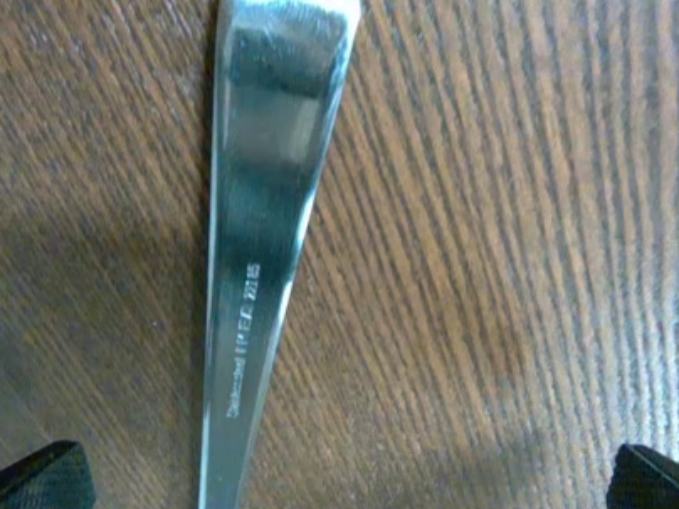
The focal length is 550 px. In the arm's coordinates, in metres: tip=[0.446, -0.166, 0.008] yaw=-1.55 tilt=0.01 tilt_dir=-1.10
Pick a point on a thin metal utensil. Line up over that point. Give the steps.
Thin metal utensil: at (289, 10)
Spot straight below the gripper: (341, 415)
Gap right in the picture ≈ -0.007 m
Gap up in the picture ≈ 0.072 m
Picture right, in the arm's axes = (cos(yaw), sin(yaw)) = (cos(-1.55), sin(-1.55)) = (0.021, -1.000)
Picture up, in the arm's axes = (-sin(yaw), cos(yaw)) = (1.000, 0.021)
Move = gap right × picture right + gap up × picture up = -0.007 × (0.021, -1.000) + 0.072 × (1.000, 0.021) = (0.072, 0.009) m
Target = tip + move = (0.446, -0.166) + (0.072, 0.009) = (0.518, -0.157) m
Length of the move = √(0.072² + 0.009²) = 0.073 m
Lined up to begin with (within 0.02 m)? 0.073 ≥ 0.02, so no
